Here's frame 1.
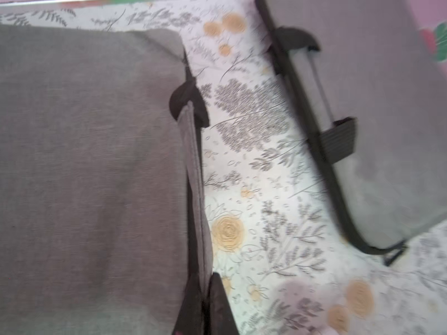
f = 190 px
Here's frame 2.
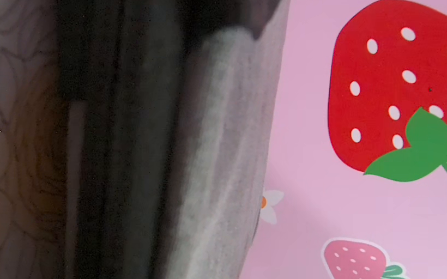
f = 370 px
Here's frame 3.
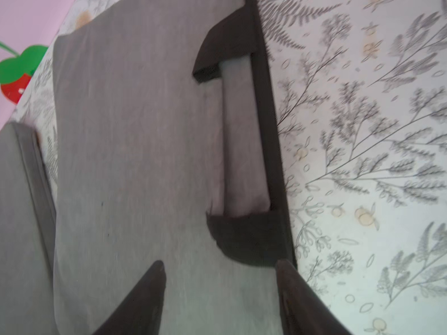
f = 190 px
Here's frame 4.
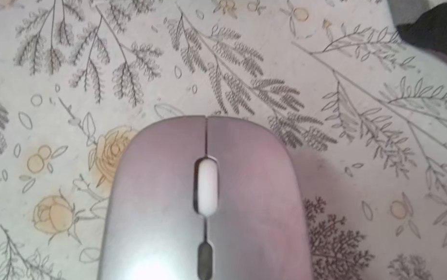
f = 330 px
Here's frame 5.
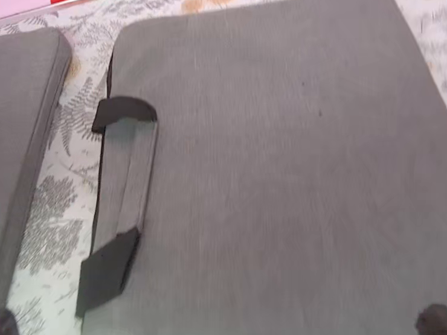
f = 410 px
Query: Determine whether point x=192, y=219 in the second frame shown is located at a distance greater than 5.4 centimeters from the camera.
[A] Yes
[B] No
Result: A
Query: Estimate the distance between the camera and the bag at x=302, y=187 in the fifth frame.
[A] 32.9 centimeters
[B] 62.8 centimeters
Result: A
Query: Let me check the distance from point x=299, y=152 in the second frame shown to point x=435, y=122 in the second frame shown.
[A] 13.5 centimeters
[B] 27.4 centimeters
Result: A
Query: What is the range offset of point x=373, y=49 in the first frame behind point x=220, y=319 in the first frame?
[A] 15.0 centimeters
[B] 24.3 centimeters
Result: B
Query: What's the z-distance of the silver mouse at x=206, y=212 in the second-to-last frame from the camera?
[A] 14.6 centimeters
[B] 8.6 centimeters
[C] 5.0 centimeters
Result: B
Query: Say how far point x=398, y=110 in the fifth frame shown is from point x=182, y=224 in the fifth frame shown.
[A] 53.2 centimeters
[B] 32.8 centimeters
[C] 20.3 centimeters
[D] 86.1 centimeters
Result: C
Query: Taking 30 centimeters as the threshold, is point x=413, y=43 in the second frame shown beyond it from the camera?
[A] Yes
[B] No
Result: A
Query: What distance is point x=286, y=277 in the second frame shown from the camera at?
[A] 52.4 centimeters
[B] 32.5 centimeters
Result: A
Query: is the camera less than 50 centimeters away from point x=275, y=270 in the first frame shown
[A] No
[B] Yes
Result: B
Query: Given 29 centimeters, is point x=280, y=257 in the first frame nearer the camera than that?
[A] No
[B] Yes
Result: B
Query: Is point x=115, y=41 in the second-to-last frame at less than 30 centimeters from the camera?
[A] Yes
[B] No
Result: A
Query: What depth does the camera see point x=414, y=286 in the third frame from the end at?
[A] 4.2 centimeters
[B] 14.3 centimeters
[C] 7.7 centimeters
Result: B
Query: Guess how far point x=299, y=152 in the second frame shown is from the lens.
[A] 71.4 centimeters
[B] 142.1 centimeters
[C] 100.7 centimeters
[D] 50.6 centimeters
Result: D
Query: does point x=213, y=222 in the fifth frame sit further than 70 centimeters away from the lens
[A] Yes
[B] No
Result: B
